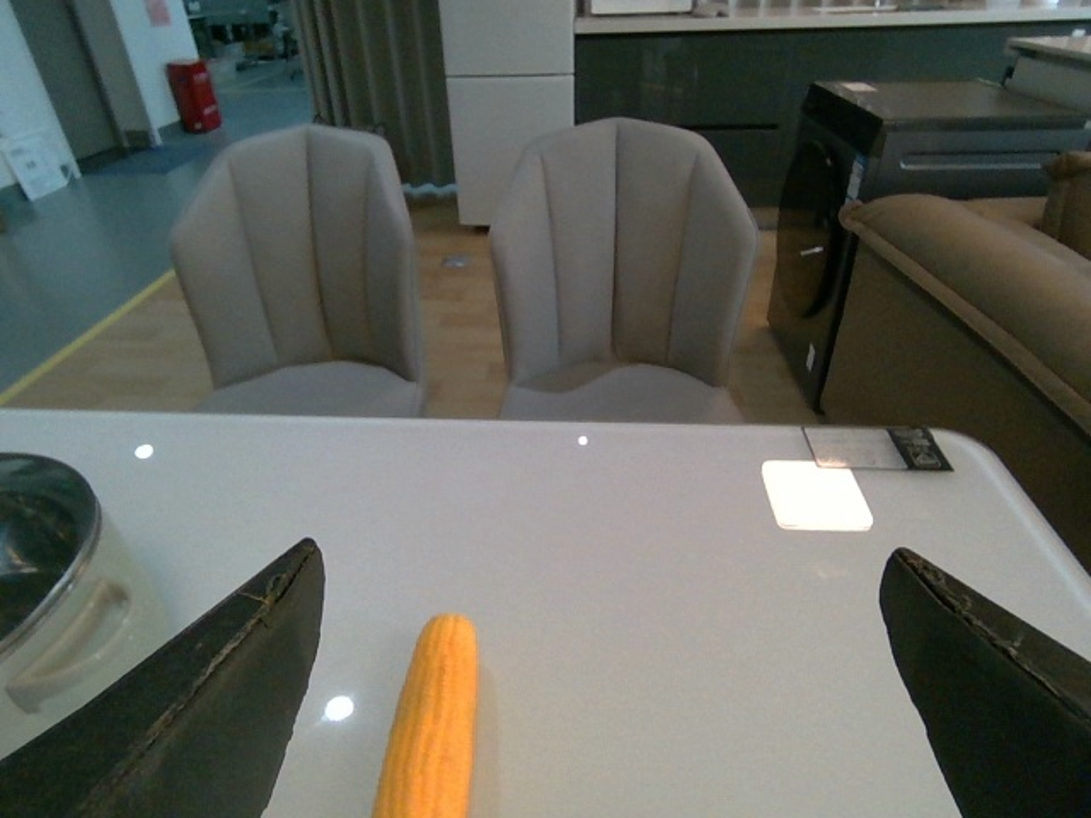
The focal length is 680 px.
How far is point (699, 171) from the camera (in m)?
1.114
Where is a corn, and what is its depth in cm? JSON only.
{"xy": [430, 716], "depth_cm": 38.8}
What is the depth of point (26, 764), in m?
0.060
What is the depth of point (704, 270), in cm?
116.3
